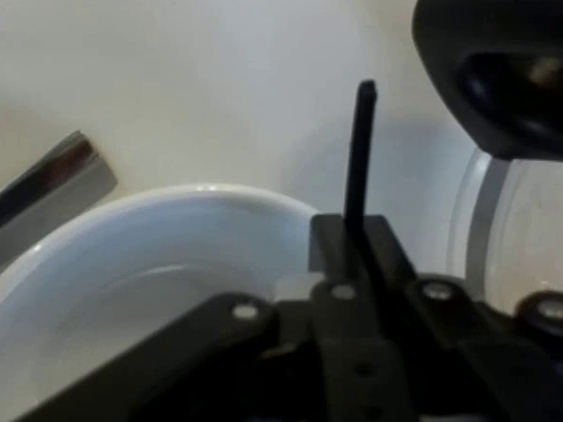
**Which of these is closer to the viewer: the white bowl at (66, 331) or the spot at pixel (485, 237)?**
white bowl at (66, 331)

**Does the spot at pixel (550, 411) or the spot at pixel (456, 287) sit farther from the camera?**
spot at pixel (456, 287)

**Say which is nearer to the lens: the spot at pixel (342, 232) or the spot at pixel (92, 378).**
spot at pixel (92, 378)

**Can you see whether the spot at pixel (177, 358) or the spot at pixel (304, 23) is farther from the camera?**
spot at pixel (304, 23)

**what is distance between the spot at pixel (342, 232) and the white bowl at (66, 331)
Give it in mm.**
88

